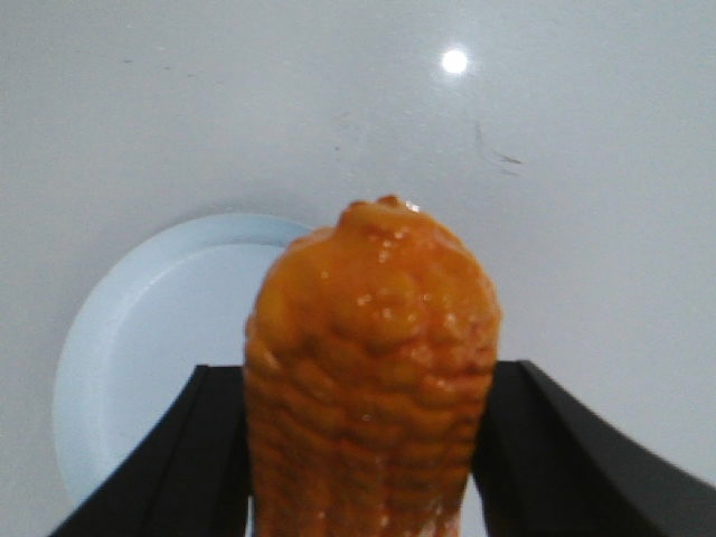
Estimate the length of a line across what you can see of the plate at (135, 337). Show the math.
Physical size ≈ 15.2 cm
Opposite edges: (52, 423), (285, 219)
Apparent size = √((285 - 52)² + (423 - 219)²) = 310 px
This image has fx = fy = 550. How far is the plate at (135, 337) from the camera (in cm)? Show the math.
Distance from the camera = focal length · physical size / apparent size = 550 · 15.2 / 310 = 27.0 cm
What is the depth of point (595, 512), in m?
0.080
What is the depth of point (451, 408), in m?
0.093
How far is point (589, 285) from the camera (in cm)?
27.3
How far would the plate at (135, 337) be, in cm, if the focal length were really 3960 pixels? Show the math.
Distance from the camera = focal length · physical size / apparent size = 3960 · 15.2 / 310 = 194.2 cm
